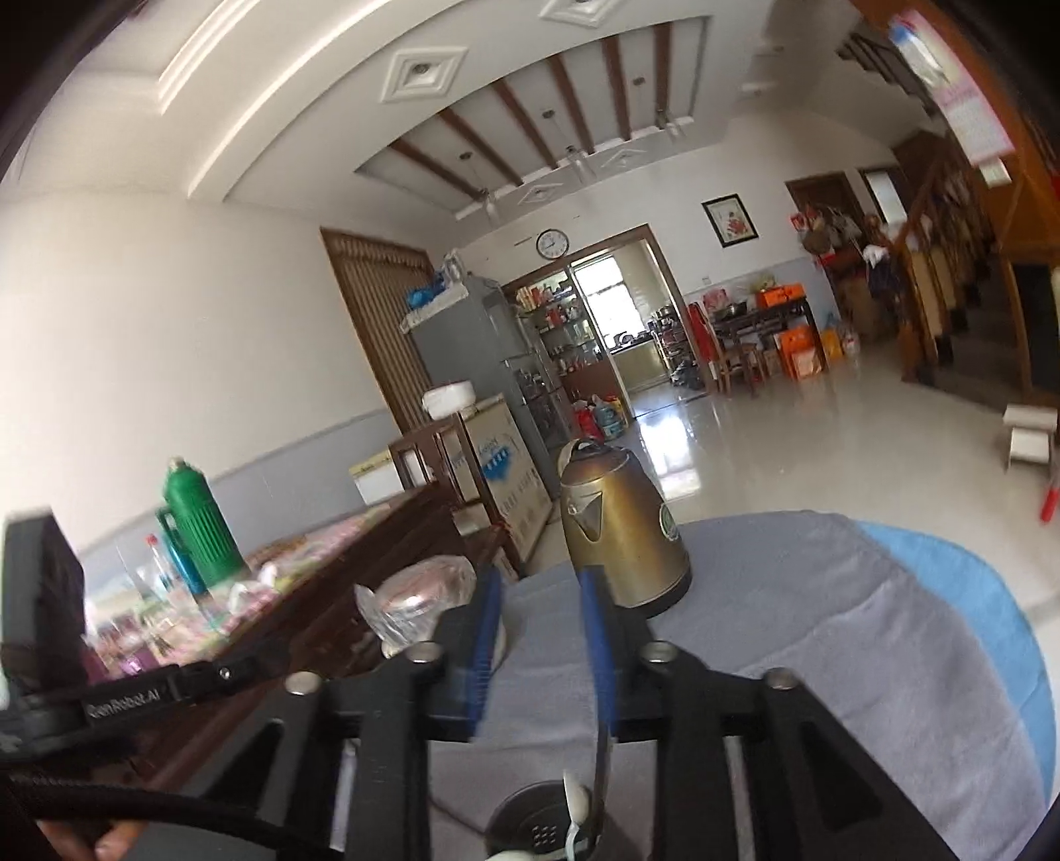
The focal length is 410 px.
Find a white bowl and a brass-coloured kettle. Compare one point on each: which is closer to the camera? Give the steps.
White bowl: pixel (450, 399), depth: about 230.6 cm
Brass-coloured kettle: pixel (620, 524), depth: about 46.7 cm
Compare the depths: 46.7 < 230.6
Closer: brass-coloured kettle
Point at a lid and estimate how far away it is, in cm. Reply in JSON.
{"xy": [594, 458], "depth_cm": 48.8}
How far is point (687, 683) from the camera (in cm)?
6.8
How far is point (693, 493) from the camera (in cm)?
212.2
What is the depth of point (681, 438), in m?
3.08
